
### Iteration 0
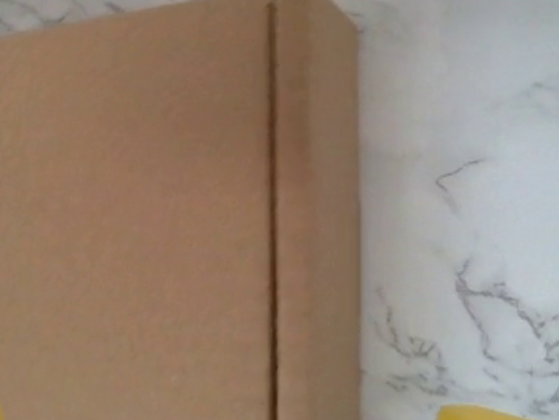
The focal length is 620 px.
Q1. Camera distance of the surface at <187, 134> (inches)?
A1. 6 inches.

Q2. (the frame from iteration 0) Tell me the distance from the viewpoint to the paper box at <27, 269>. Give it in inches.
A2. 7 inches.


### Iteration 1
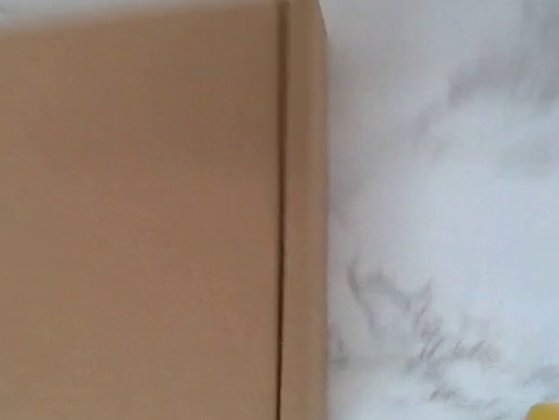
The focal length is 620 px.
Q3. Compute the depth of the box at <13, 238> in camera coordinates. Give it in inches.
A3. 9 inches.

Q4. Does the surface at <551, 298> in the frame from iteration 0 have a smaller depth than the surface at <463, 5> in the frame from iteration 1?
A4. Yes.

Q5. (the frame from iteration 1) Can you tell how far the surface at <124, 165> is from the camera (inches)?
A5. 8 inches.

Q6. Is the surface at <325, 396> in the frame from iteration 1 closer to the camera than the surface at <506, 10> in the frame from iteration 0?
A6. No.

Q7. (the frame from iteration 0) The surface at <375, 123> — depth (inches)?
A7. 7 inches.

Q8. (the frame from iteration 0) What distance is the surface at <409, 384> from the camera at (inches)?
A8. 7 inches.

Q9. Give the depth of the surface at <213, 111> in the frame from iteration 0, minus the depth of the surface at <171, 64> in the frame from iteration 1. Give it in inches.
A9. -2 inches.

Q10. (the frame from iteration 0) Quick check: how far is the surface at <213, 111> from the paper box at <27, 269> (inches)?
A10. 3 inches.

